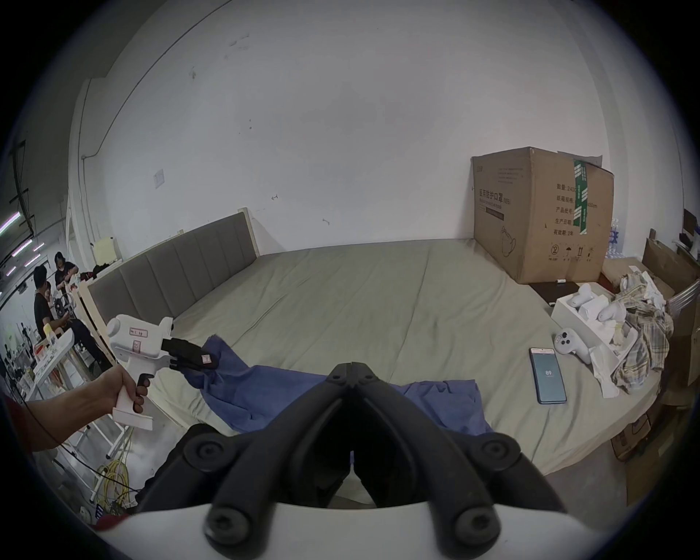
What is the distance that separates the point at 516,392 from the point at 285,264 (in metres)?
1.166

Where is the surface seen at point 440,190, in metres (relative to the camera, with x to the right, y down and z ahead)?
(0.523, -0.520, 1.049)

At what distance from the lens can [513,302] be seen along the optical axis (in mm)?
526

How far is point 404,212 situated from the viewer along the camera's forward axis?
115.4cm

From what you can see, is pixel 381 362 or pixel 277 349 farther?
pixel 277 349

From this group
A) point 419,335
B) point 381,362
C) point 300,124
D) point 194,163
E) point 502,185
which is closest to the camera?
point 381,362

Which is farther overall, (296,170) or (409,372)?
(296,170)

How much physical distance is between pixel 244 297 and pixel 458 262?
964mm

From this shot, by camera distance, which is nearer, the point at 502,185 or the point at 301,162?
the point at 502,185

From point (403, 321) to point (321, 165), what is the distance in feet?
3.388

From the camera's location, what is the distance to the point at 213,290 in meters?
1.001

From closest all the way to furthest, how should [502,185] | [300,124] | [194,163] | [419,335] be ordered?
1. [419,335]
2. [502,185]
3. [300,124]
4. [194,163]

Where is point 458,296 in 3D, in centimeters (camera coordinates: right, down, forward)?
(35.1, 5.4, 60.7)

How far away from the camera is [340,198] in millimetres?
1195

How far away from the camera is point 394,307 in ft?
2.022

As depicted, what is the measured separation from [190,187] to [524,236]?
225.1cm

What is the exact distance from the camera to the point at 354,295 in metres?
0.715

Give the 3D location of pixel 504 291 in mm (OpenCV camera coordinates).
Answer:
(532, 37, 587)

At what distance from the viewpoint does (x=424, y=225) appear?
1168 millimetres

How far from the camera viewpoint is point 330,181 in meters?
1.156

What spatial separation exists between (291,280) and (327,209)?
0.558 m

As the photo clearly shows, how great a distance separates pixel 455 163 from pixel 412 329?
3.292ft

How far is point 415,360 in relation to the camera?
0.422 metres
